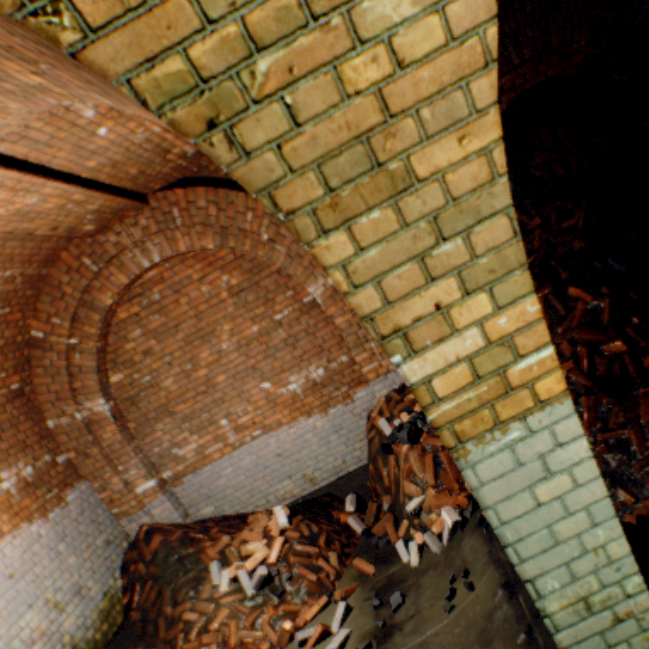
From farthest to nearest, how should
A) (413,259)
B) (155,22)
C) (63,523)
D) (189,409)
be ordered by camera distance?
(189,409) → (63,523) → (413,259) → (155,22)

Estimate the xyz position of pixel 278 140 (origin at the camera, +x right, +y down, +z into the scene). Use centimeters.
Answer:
(-11, -48, 161)

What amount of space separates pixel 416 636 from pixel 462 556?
824mm

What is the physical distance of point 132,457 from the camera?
758 centimetres

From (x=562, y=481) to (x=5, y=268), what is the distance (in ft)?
20.0

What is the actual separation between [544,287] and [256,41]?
4.68 metres

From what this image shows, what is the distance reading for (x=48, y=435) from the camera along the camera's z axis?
7316 mm

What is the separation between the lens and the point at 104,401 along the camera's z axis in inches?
295

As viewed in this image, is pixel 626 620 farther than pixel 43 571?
No

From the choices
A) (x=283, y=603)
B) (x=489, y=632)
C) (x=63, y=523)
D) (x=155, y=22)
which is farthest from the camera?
(x=63, y=523)

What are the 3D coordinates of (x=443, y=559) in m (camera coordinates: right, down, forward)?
(1.16, 2.29, 4.91)

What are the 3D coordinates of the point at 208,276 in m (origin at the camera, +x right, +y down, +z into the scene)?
(-1.41, -0.54, 7.52)

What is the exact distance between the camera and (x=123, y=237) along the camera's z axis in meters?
7.09

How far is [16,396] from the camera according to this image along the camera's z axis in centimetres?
697

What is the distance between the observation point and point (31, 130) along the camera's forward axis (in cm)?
431

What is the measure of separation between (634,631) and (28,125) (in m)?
4.65

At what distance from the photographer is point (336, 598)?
5.65 m

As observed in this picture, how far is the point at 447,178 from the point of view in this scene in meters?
1.67

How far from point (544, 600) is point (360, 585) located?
4300 mm

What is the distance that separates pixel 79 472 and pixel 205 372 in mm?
2053

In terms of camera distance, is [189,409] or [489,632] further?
[189,409]

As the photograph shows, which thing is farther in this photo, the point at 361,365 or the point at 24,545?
the point at 361,365

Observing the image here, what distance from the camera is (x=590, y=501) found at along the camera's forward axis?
1841 mm
